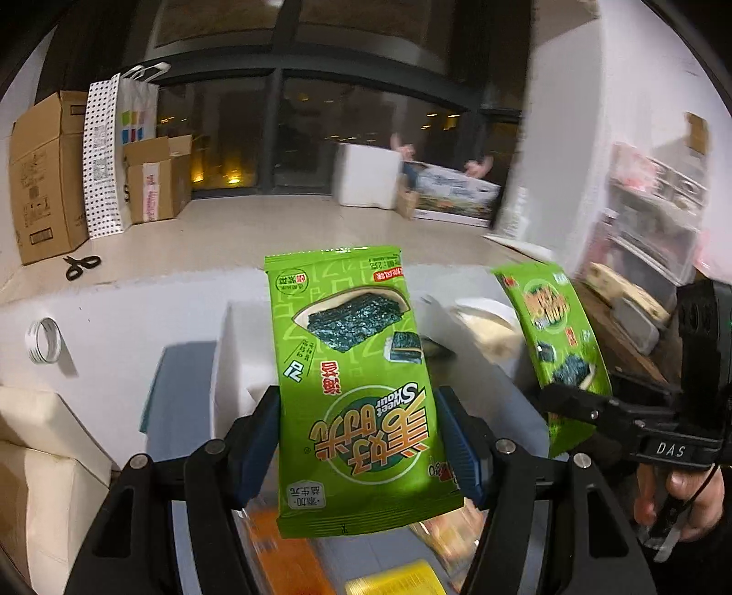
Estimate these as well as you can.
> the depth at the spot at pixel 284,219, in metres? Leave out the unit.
0.592
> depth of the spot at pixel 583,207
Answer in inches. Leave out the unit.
20.9
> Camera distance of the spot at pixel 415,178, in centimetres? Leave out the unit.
69.4
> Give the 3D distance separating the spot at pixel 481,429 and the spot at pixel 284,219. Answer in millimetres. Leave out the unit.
607
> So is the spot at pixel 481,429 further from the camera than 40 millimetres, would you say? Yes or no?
Yes
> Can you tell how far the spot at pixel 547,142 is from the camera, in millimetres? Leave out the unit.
569
